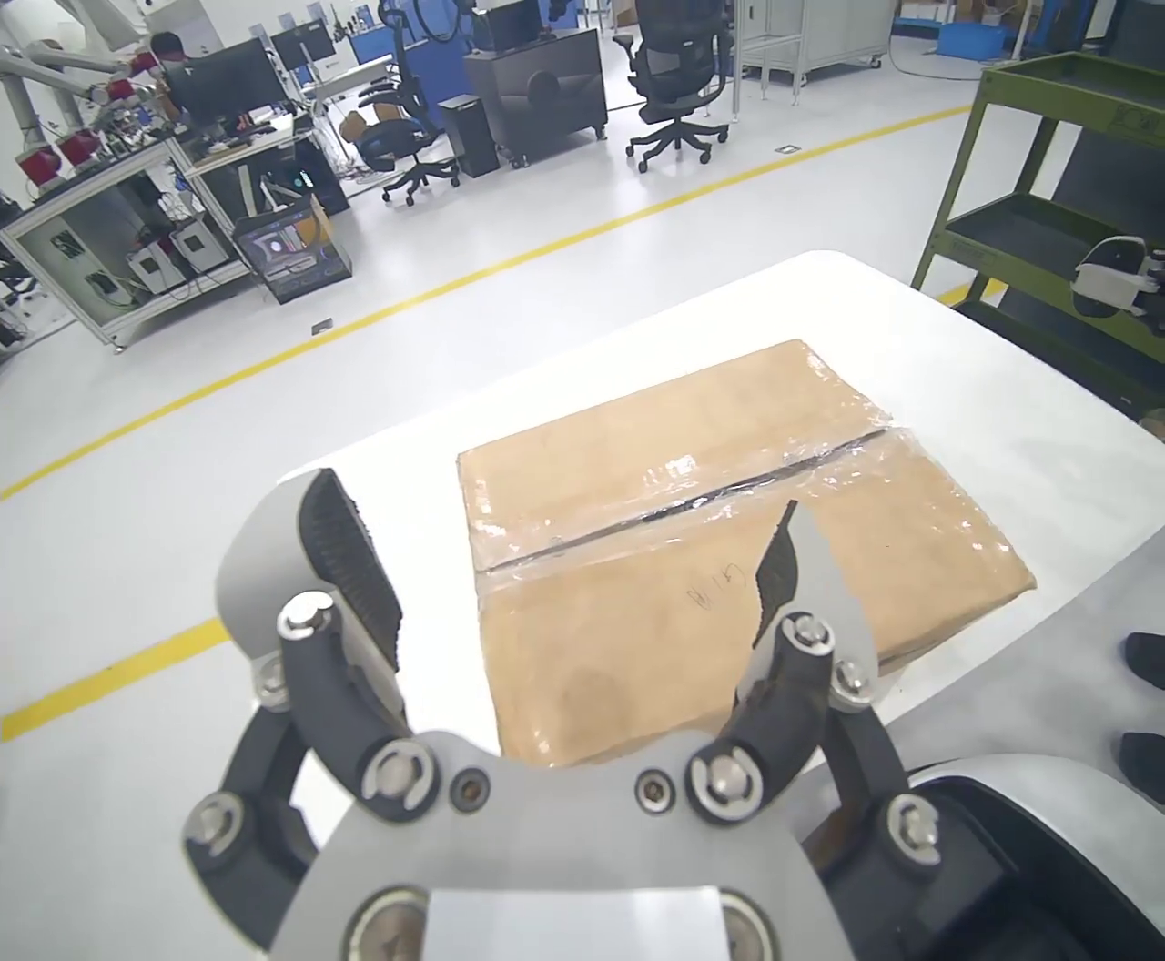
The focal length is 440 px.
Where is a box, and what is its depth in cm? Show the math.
Pixel: (621, 525)
Edge pixels: (481, 628), (941, 469)
Size in the image = sqrt((941 - 481)^2 + (628 - 469)^2) = 487 px
Actual size: about 30.6 cm
Distance from the camera = focal length * actual size / size in the image = 440 * 30.6 / 487 = 27.6 cm
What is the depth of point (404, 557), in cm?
51.4
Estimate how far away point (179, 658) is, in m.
1.171
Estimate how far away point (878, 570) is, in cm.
24.2
